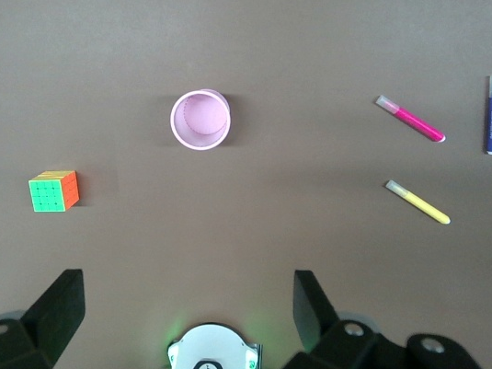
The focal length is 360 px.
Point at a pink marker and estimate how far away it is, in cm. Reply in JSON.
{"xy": [409, 119], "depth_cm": 59.2}
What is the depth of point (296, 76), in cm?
59.8
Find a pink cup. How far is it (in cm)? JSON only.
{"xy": [200, 119], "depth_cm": 62.6}
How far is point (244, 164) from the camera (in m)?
0.644
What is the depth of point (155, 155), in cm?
65.4
